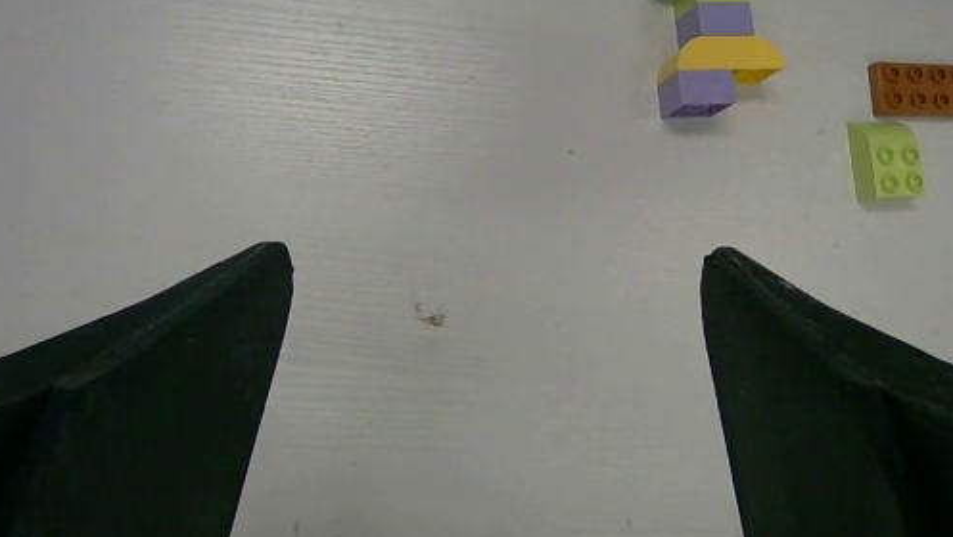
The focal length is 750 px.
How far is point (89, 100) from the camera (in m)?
0.37
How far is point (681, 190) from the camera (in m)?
0.42
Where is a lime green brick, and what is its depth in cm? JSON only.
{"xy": [884, 152], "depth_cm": 42.4}
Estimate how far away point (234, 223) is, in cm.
37.1
